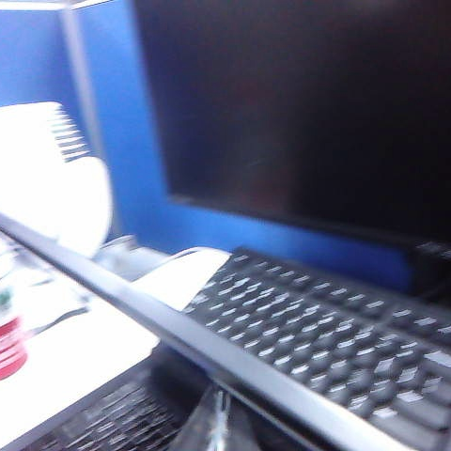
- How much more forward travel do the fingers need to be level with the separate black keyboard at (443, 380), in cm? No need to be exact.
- 16 centimetres
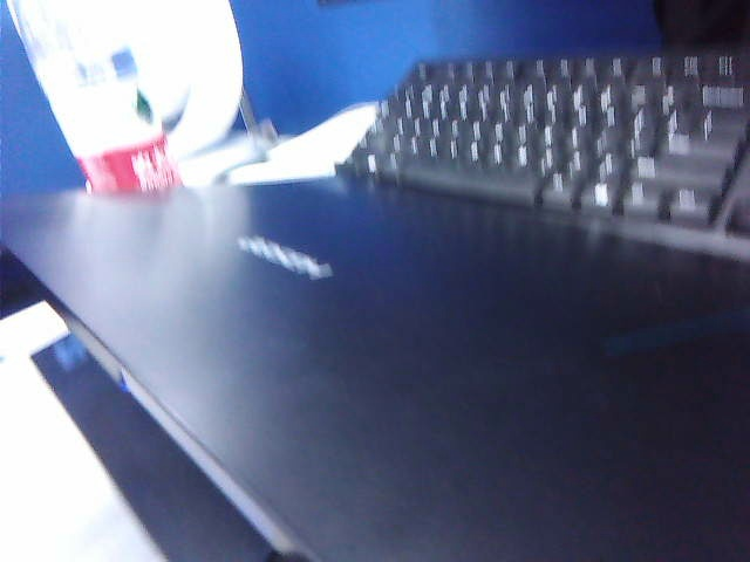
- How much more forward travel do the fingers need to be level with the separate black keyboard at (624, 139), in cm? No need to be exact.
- 26 centimetres
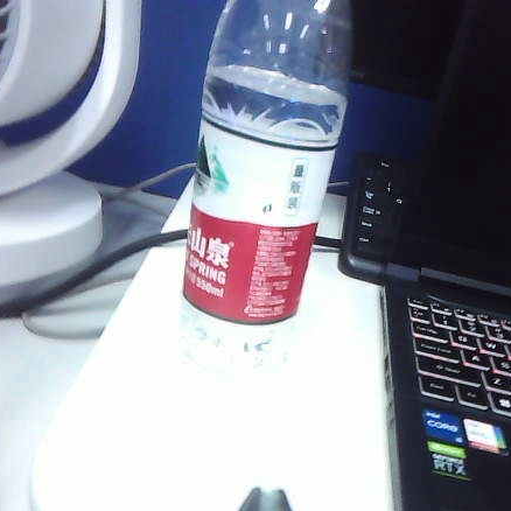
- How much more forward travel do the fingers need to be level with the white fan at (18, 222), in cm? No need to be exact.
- 26 centimetres
